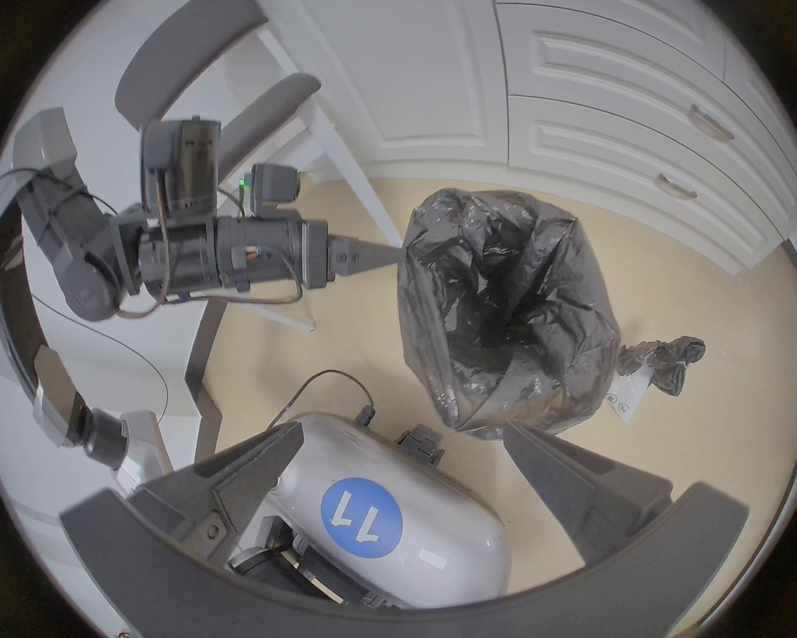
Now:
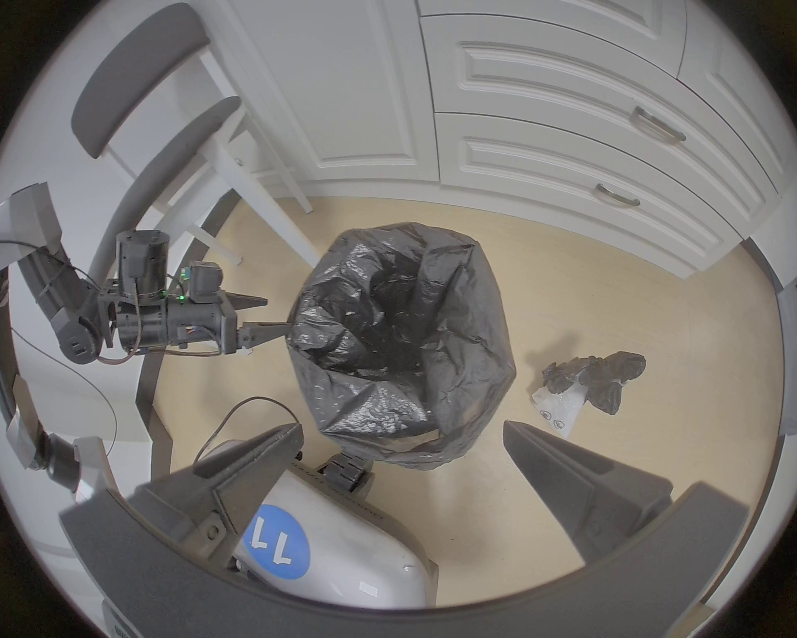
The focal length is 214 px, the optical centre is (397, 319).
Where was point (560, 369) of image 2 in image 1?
[629, 352]
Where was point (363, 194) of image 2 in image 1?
[426, 175]
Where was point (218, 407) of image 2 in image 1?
[275, 383]
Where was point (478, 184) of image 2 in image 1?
[547, 167]
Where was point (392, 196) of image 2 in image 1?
[456, 177]
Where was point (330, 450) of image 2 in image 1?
[396, 427]
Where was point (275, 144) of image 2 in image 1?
[336, 124]
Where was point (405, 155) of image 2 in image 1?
[474, 136]
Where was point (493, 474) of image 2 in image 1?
hidden
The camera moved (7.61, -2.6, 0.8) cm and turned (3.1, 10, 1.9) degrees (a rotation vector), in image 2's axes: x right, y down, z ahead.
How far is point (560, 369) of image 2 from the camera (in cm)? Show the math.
In image 1: (629, 352)
Lens distortion: too large to triangulate
Estimated depth ≈ 30.0 cm
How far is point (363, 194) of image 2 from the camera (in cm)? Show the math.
In image 1: (426, 175)
Lens distortion: too large to triangulate
Estimated depth ≈ 60.8 cm
